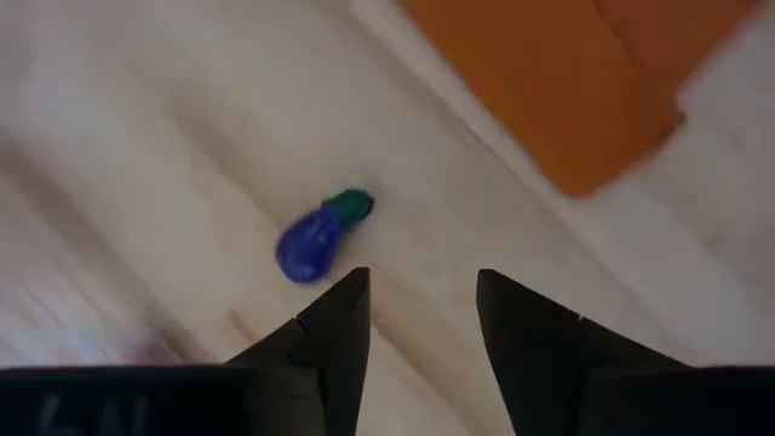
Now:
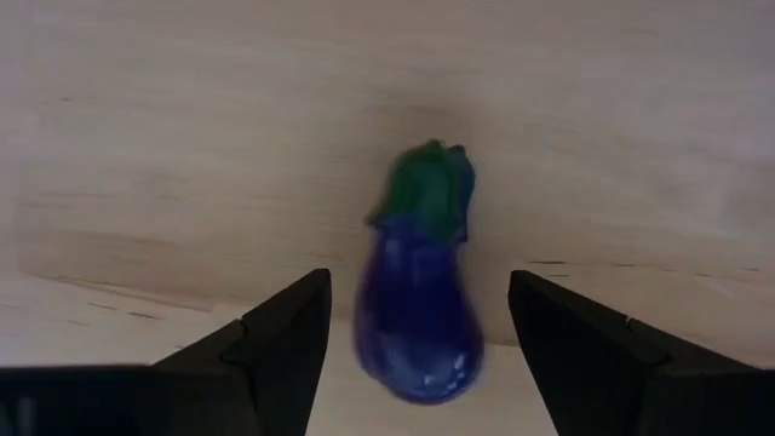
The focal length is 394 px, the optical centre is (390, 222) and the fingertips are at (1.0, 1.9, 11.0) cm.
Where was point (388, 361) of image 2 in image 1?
[287, 256]
